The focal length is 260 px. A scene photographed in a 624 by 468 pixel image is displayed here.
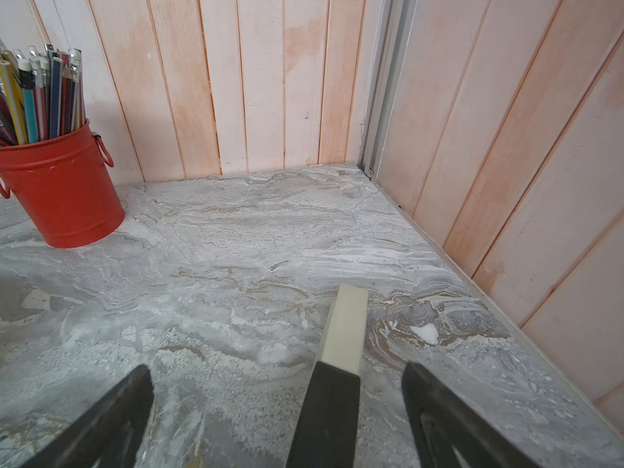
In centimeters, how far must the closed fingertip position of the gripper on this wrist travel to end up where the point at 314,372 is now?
6.3

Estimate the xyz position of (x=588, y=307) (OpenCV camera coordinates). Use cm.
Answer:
(22.1, 5.5, 24.2)

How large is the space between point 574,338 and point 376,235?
185 mm

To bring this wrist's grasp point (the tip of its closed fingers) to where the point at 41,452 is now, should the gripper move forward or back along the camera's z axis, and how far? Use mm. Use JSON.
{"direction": "back", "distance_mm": 41}

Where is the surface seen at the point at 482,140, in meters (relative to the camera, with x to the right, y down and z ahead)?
(0.185, -0.097, 0.314)

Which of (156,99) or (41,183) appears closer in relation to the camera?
(41,183)

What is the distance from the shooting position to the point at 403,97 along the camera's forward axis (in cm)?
42.5

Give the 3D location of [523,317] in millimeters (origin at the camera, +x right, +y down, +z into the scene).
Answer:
(208, 77, 289)

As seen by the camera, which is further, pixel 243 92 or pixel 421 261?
pixel 243 92

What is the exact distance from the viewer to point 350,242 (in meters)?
0.32

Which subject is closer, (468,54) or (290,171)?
(468,54)

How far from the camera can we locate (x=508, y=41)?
279 mm

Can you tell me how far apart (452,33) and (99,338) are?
1.592 ft

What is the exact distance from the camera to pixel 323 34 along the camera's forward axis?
1.303ft

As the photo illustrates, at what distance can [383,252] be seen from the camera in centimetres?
31.4

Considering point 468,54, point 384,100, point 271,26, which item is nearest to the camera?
point 468,54

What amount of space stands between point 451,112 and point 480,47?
0.211 ft

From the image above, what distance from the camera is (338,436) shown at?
5.02 inches

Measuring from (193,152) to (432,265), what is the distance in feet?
1.29

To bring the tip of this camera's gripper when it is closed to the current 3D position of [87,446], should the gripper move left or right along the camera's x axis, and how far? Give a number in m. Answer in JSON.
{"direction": "left", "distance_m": 0.044}

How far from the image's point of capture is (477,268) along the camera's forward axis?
0.34m

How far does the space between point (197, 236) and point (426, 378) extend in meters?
0.29

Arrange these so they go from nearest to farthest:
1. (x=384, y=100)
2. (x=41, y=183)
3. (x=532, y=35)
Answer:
(x=41, y=183)
(x=532, y=35)
(x=384, y=100)

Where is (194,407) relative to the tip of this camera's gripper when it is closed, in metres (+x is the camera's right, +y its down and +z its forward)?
(-0.072, 0.064, 0.081)

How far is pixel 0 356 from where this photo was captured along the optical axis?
182mm

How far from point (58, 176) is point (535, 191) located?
0.47m

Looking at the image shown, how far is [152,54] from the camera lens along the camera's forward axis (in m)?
0.35
